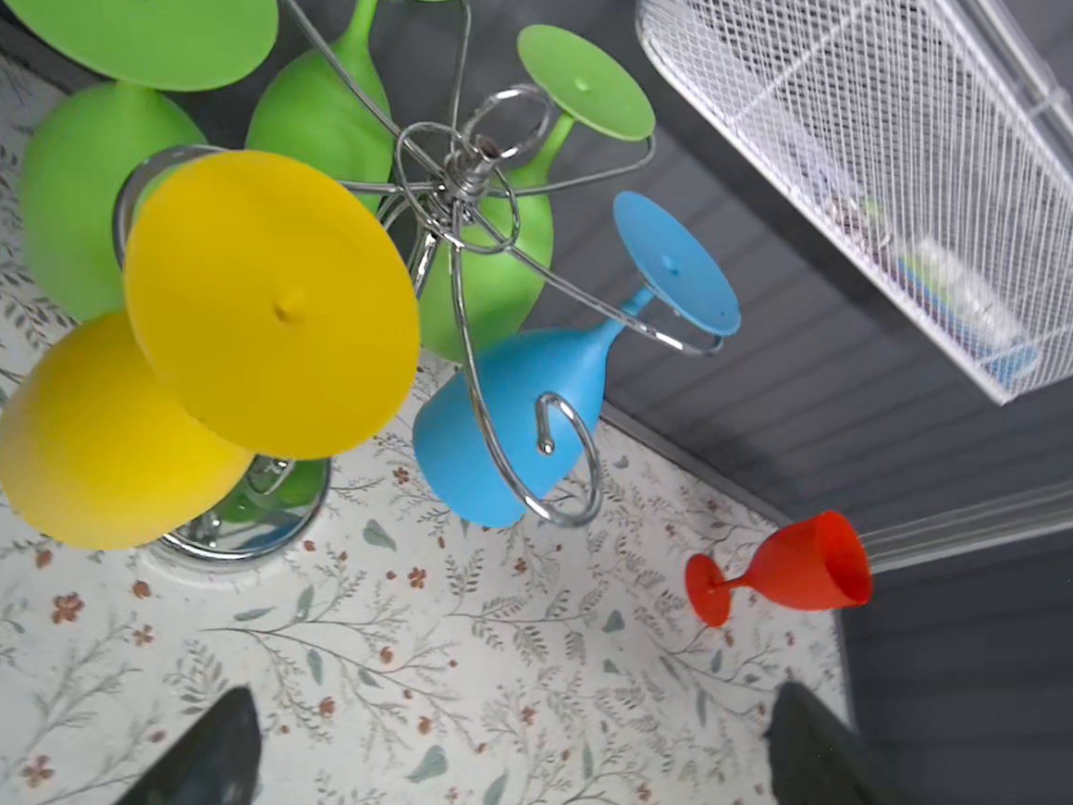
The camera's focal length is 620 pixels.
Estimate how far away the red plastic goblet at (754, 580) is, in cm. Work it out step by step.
Physical size ~ 18.6 cm
Edge pixels: (688, 597), (865, 553)
Size in pixels = sqrt((865 - 688)**2 + (597 - 553)**2) = 182 px
Depth = focal length * physical size / size in pixels = 620 * 18.6 / 182 = 63.4 cm
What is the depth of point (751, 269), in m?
0.582
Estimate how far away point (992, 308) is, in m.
0.444
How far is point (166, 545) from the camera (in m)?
0.408
